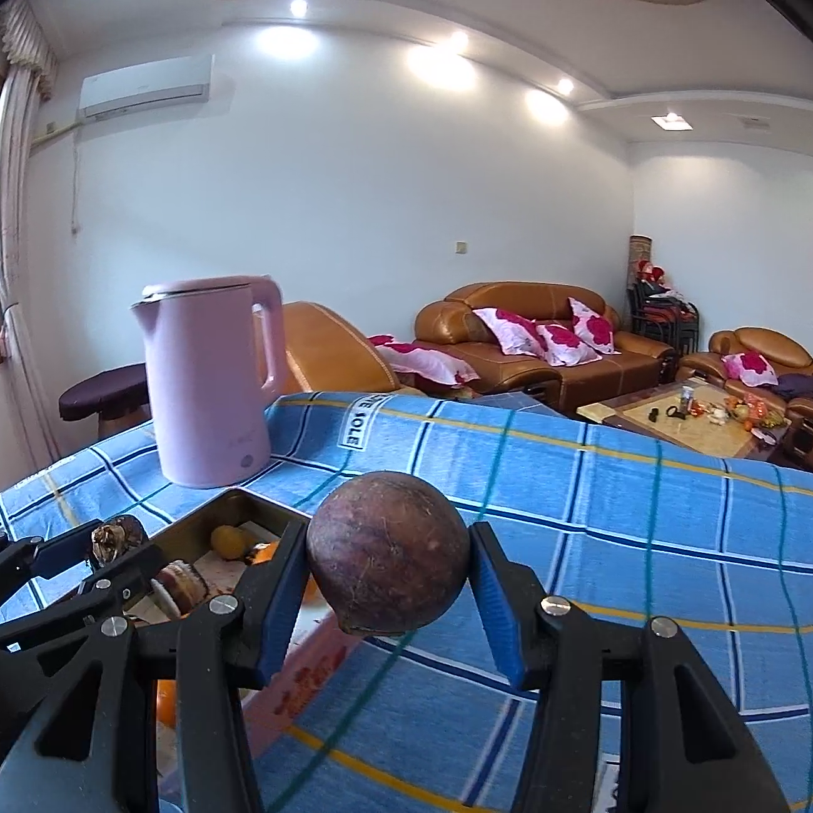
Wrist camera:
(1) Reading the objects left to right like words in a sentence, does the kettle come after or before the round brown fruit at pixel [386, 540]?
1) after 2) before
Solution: 2
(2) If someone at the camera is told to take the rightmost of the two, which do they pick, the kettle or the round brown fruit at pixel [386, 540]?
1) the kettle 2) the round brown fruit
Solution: 2
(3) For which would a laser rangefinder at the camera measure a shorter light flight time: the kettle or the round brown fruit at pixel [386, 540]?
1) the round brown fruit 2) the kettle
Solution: 1
